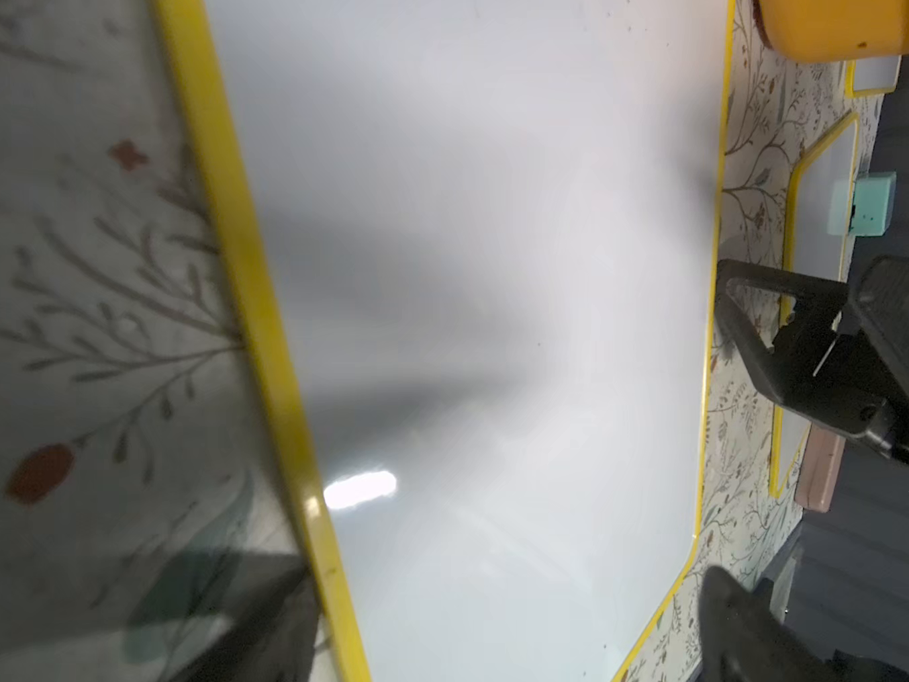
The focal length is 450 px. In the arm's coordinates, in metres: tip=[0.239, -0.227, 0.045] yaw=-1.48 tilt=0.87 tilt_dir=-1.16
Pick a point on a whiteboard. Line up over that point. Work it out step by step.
Whiteboard: at (476, 90)
Spot straight below the gripper: (416, 528)
Error right in the image ≈ 0.020 m
Error up in the image ≈ 0.100 m
Image right, in the arm's axes = (cos(yaw), sin(yaw)) = (cos(-1.48), sin(-1.48)) = (0.091, -0.996)
Image up, in the arm's axes = (-sin(yaw), cos(yaw)) = (0.996, 0.091)
Move = error right × image right + error up × image up = 0.020 × (0.091, -0.996) + 0.100 × (0.996, 0.091) = (0.101, -0.011) m
Goal = tip + move = (0.239, -0.227) + (0.101, -0.011) = (0.340, -0.238) m
Length of the move = √(0.101² + (-0.011)²) = 0.102 m
Lined up before moving (within 0.02 m)? 0.102 ≥ 0.02, so no
